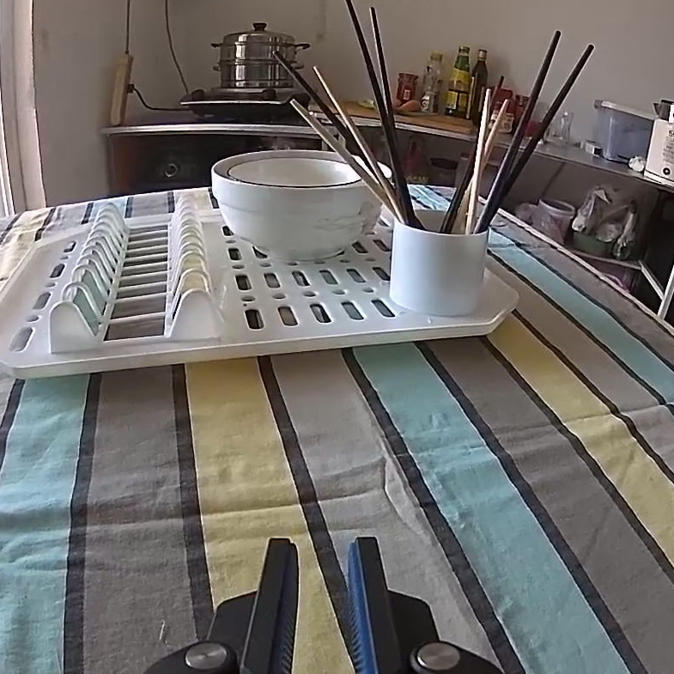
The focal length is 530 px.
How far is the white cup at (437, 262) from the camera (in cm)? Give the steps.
True size ≈ 6.5 cm
Edges: (391, 260), (485, 266)
Size in the image = √((485 - 391)² + (266 - 260)²) = 94 px
Depth = focal length × true size / size in the image = 530 × 6.5 / 94 = 36.6 cm
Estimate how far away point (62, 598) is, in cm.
17.9
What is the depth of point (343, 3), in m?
1.39
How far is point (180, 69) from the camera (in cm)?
159.6
